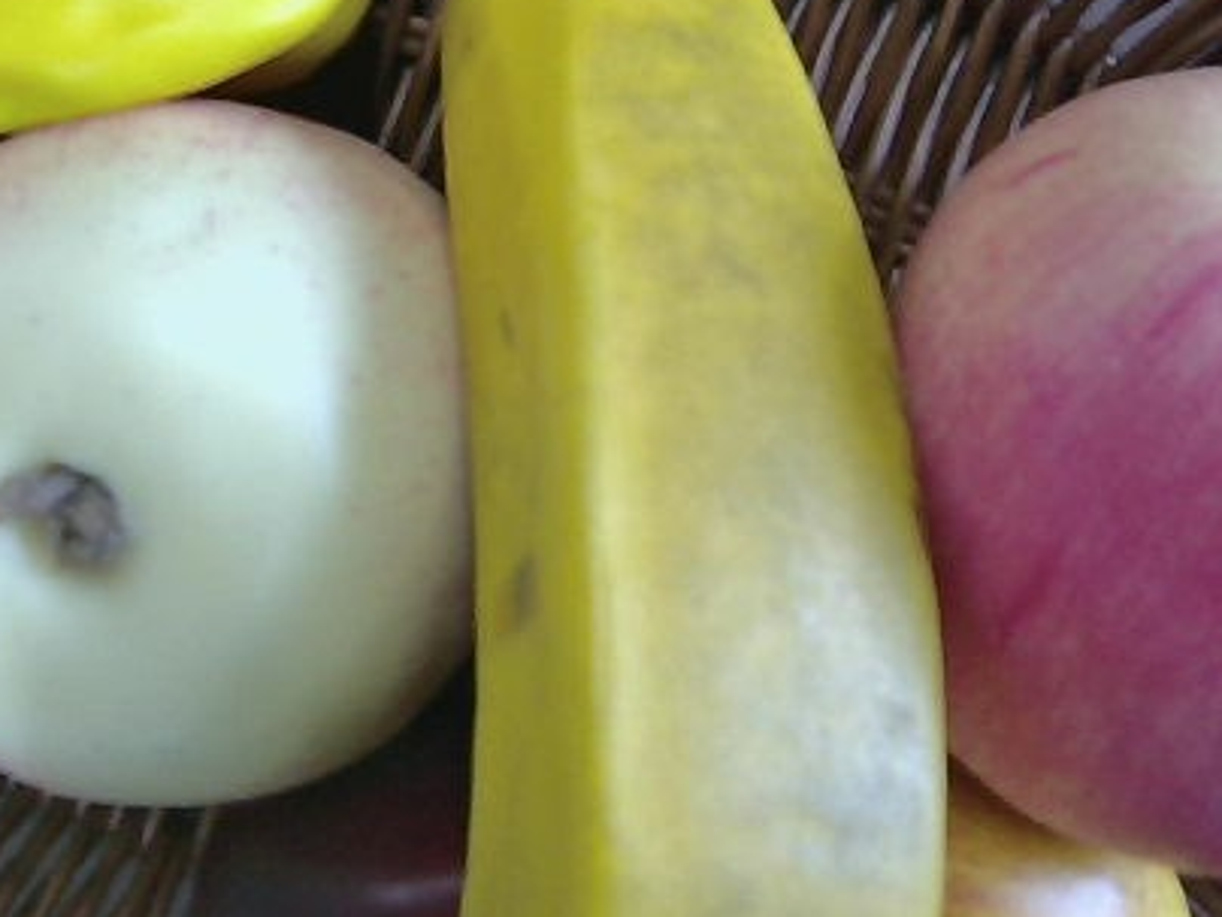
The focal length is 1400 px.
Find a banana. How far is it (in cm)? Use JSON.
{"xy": [682, 516], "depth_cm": 11.5}
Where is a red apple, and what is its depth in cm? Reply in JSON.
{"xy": [1211, 482], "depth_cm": 11.5}
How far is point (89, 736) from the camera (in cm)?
14.0
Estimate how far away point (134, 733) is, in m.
0.14
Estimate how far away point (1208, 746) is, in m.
0.12
